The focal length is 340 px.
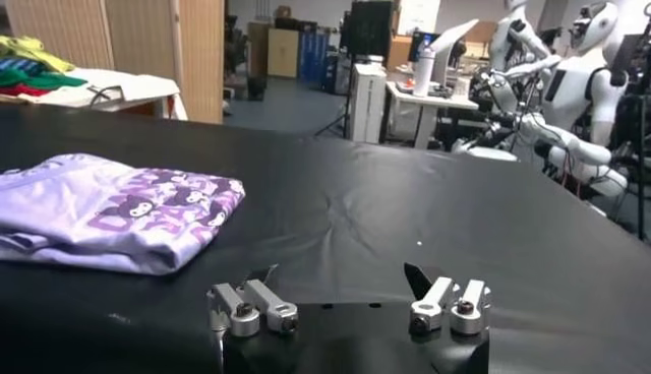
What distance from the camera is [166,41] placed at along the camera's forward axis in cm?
215.0

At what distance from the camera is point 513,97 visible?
257.1 centimetres

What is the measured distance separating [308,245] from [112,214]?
0.21 m

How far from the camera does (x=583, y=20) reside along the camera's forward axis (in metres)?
1.63

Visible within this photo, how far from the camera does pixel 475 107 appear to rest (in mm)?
1422

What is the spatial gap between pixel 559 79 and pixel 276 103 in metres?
3.97

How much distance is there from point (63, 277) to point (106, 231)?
0.05 m

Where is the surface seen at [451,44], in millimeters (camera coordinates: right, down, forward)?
(831, -999, 2230)

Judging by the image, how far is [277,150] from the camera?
0.66 metres

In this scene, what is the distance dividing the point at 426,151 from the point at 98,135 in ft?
2.21

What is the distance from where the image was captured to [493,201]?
53.5cm

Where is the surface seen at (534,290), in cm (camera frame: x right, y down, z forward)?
(21.3, 10.0, 34.1)

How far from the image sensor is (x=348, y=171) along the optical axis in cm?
59.6

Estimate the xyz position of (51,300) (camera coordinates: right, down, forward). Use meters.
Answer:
(-0.226, 0.088, 0.271)

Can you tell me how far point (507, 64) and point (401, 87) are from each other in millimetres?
1591

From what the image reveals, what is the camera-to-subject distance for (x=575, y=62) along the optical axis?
5.494 ft

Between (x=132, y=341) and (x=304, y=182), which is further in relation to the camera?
(x=304, y=182)

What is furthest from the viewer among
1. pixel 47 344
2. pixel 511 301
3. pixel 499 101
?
pixel 499 101

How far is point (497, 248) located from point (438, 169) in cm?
26.9

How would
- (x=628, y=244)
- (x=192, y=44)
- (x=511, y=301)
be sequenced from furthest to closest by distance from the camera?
(x=192, y=44) > (x=628, y=244) > (x=511, y=301)

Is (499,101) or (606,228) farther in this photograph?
(499,101)

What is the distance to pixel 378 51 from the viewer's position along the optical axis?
7.030 ft

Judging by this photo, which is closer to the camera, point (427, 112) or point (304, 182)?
point (304, 182)
